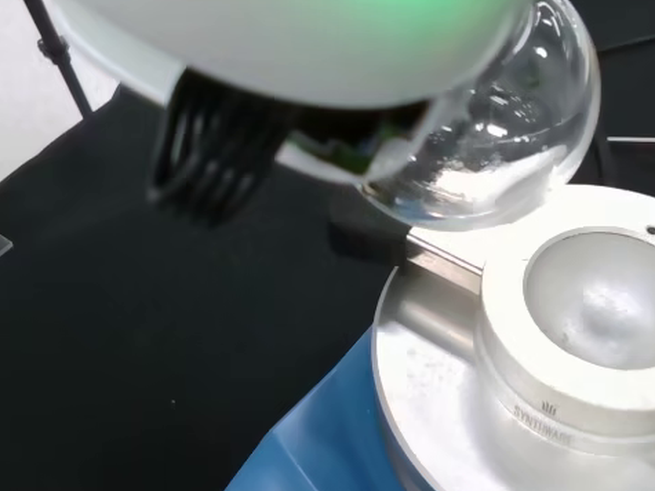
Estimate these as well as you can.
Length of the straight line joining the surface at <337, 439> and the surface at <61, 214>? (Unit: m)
approx. 0.228 metres
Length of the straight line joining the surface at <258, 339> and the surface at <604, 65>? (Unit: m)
approx. 0.272 metres
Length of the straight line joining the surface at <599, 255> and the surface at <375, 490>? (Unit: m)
approx. 0.105 metres
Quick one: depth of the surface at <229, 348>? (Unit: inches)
approx. 15.2 inches
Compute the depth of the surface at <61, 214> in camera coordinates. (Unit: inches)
approx. 17.6 inches
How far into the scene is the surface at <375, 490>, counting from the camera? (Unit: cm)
approx. 27.5 centimetres
